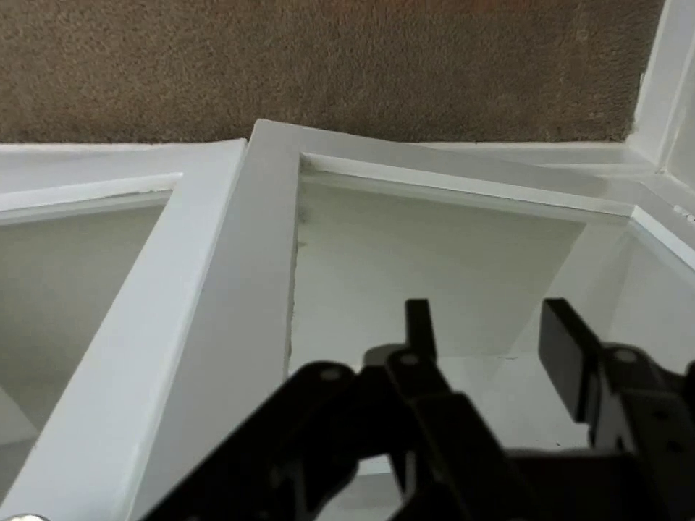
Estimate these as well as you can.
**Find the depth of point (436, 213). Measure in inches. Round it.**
Approximately 25 in.

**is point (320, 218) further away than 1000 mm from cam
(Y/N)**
N.

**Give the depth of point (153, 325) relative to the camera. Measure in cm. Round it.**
Approximately 32 cm.

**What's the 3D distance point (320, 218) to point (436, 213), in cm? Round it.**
Approximately 14 cm.

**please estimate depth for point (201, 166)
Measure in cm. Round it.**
Approximately 55 cm.

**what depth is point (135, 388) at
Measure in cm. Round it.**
Approximately 28 cm.

